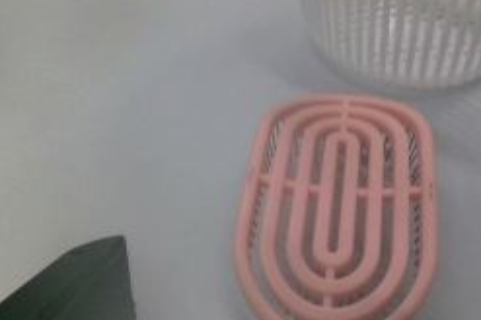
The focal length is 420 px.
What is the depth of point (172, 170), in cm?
22.3
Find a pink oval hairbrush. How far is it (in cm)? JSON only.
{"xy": [337, 225], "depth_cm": 16.3}
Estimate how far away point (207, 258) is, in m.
0.194
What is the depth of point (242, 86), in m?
0.247
